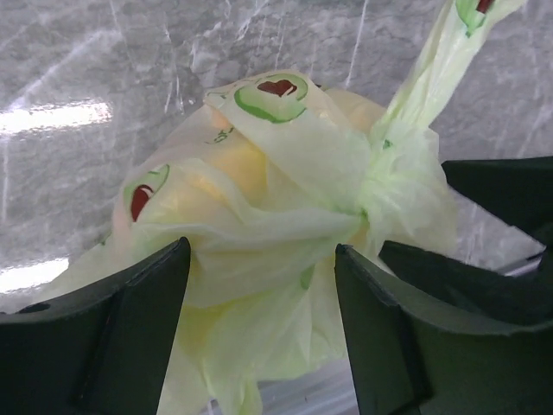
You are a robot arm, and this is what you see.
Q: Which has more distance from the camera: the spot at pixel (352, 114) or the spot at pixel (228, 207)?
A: the spot at pixel (352, 114)
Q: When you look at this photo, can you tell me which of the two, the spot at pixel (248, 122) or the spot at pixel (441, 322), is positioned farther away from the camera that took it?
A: the spot at pixel (248, 122)
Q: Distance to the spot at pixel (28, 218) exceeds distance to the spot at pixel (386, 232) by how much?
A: approximately 75mm
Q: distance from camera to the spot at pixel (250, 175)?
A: approximately 166mm
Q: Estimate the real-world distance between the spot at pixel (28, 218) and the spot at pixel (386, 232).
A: approximately 252mm
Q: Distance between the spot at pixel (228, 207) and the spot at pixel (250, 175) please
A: approximately 22mm
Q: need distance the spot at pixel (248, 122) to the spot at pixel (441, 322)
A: approximately 132mm
